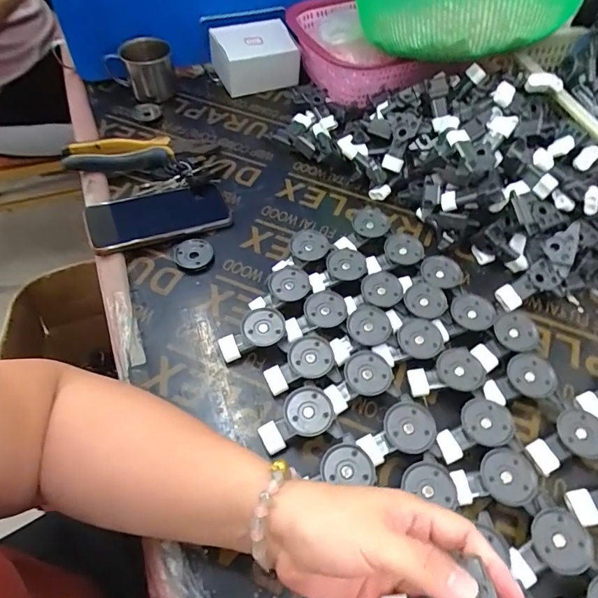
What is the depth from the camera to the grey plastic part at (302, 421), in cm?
39.9
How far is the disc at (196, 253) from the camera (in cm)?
51.4
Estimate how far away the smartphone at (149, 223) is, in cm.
53.8
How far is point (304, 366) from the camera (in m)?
0.416
